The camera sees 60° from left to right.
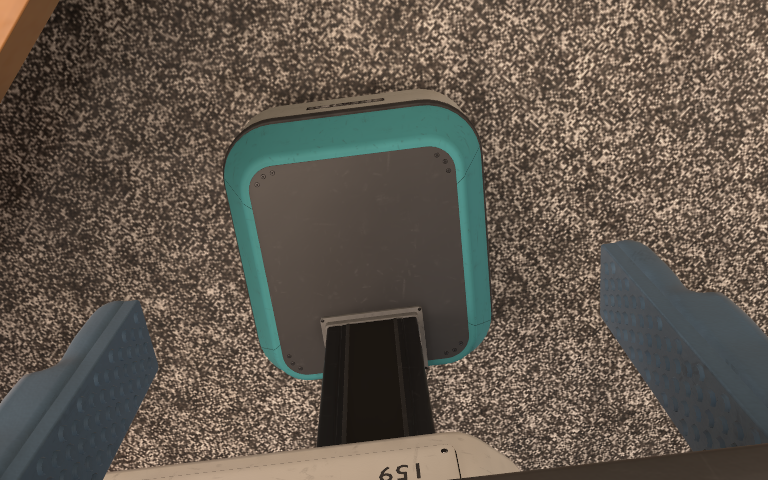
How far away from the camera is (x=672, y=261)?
1.468 m

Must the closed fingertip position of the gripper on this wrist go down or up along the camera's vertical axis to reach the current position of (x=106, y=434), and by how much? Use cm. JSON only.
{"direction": "down", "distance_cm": 2.2}

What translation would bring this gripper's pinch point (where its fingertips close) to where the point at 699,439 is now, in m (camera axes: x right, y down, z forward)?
(0.057, 0.018, -0.047)

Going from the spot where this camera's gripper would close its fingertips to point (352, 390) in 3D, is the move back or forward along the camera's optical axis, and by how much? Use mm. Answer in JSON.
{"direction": "forward", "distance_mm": 823}

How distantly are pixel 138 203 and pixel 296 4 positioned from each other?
519 millimetres

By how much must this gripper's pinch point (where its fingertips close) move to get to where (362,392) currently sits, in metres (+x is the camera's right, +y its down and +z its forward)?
(-0.029, 0.208, 0.815)

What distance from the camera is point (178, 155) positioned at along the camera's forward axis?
134.2 cm

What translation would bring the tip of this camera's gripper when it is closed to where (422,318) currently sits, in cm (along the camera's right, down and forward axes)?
(7.1, 12.3, 102.3)

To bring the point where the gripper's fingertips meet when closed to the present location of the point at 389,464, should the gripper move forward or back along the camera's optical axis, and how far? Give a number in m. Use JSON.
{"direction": "forward", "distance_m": 0.281}

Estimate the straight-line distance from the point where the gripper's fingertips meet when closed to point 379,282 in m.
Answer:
1.003

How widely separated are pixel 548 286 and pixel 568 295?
0.053 m

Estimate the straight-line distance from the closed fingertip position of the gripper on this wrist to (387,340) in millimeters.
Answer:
954

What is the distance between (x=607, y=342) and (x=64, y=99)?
1271 mm

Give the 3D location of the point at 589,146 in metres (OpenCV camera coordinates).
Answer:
(0.421, -0.191, 1.363)

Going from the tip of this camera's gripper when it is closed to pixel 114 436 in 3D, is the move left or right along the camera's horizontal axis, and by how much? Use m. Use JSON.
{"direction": "left", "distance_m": 0.053}

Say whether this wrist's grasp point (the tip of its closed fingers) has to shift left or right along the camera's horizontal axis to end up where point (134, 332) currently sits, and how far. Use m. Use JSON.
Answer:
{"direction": "left", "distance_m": 0.055}

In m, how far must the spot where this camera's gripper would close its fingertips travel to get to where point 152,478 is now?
0.369

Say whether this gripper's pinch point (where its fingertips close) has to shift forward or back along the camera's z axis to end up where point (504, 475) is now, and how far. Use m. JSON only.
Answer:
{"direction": "back", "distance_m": 0.089}

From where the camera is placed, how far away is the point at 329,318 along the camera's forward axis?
118.0cm

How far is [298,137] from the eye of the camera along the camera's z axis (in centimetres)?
109.9
